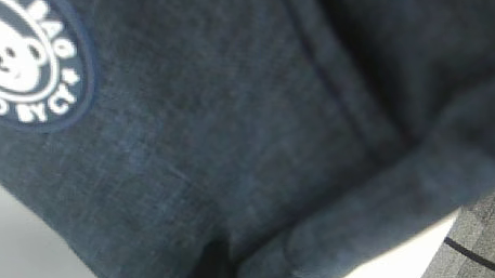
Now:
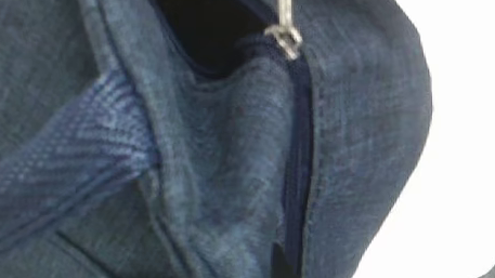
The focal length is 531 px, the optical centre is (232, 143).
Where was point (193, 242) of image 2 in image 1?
moved
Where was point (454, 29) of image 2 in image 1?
out of view
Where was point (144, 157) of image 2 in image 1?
out of view
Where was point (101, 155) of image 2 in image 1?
out of view
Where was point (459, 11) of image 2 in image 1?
out of view
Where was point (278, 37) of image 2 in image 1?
out of view
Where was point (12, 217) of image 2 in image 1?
out of view
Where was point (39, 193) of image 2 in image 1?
out of view
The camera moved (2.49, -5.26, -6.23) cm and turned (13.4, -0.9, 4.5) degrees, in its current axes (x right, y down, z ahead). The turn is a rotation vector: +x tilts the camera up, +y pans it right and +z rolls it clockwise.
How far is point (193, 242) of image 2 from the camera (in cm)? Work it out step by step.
Match in image 1: it moved, so can't triangulate
Depth by eye ~ 8.9 cm
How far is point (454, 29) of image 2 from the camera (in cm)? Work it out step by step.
Match in image 1: out of view, so can't triangulate
Depth by eye ~ 49.2 cm
